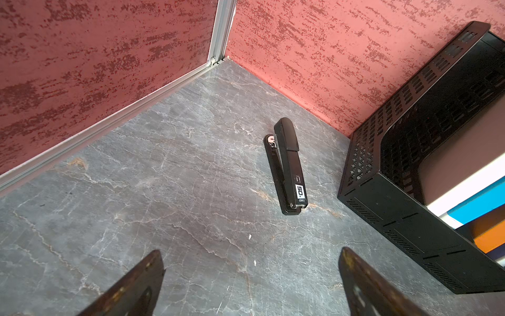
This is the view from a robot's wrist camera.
Input: How far are the tips of the gripper jaws from the black stapler near (281, 144)? Roughly is fine. Answer in a sentence.
Output: The straight-line distance between the gripper tips and the black stapler near (281, 144) is 22 cm.
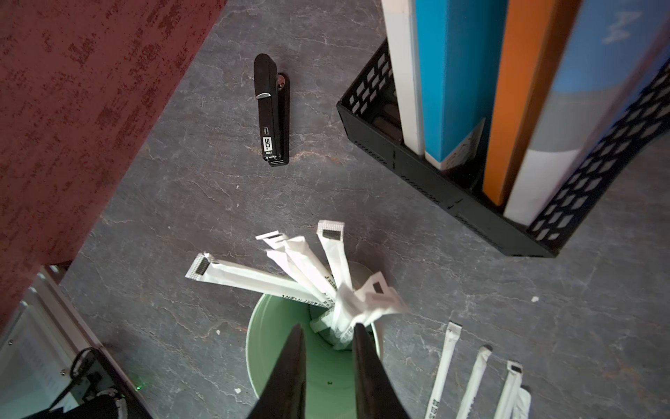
Input: How far are the tips of the gripper jaws from the mint-green cup near (277, 313)? Roughly is fine. Answer in a sentence.
Output: The straight-line distance between the gripper tips and the mint-green cup near (277, 313) is 14 cm.
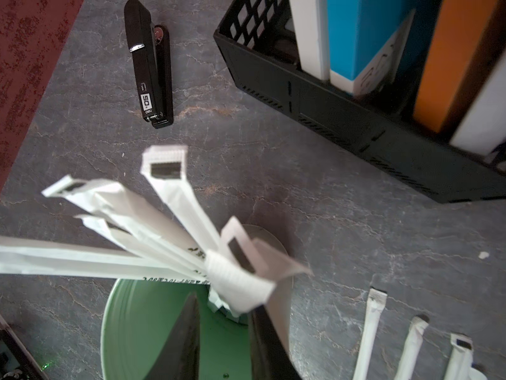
Input: How far are the tips of the gripper jaws from the black stapler near (147, 38)? Roughly is fine. Answer in a sentence.
Output: The straight-line distance between the gripper tips and the black stapler near (147, 38) is 31 cm.
